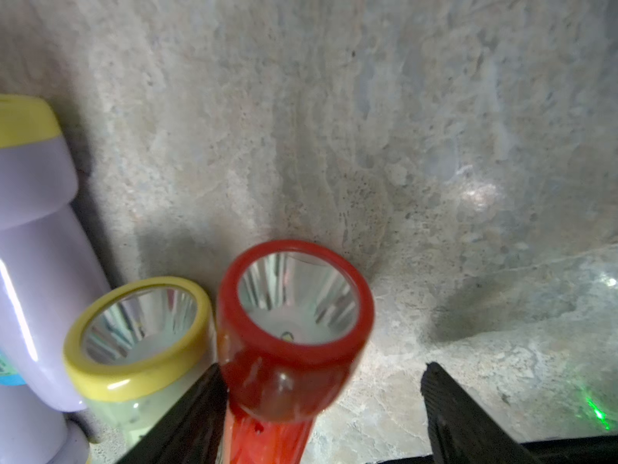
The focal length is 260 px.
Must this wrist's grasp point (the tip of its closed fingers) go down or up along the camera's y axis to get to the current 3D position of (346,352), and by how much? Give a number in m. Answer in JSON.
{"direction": "up", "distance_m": 0.017}

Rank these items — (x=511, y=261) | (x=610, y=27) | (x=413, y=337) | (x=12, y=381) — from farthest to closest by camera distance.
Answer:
(x=12, y=381) → (x=413, y=337) → (x=511, y=261) → (x=610, y=27)

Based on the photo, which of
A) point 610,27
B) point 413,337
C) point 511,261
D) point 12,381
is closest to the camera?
point 610,27

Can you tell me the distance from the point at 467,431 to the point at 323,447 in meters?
0.109

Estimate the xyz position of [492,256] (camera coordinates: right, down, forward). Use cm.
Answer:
(6.2, 0.8, 8.6)

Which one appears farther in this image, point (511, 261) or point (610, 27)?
point (511, 261)

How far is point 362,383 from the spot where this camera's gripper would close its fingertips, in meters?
0.037

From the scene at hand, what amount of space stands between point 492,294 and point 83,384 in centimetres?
14.3

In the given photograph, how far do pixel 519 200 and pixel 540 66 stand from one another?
0.112 ft

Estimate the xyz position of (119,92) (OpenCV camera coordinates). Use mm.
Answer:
(-64, -45, 91)

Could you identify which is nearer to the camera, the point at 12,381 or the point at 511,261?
the point at 511,261

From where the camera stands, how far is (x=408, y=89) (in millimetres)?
73

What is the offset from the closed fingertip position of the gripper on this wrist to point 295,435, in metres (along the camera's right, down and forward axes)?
(-0.009, 0.019, 0.000)

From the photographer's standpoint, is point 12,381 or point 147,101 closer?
point 147,101

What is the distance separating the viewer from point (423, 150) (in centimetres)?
7.8

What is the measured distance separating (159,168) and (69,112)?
0.037 metres

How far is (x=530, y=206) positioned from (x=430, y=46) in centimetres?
5.4

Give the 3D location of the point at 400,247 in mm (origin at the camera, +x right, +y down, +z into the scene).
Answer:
(33, 5, 92)

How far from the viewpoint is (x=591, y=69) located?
0.063 meters

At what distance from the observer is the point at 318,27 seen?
0.072 meters

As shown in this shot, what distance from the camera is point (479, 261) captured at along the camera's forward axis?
88 millimetres

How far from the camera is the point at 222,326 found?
79 mm

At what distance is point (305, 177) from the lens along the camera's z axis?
3.51 inches

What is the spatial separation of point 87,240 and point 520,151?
0.517ft

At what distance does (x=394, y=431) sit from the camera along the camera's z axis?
0.130m

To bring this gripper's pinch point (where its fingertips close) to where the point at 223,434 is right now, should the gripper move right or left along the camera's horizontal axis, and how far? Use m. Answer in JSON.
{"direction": "left", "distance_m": 0.036}

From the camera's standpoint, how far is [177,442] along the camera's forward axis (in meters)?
0.069
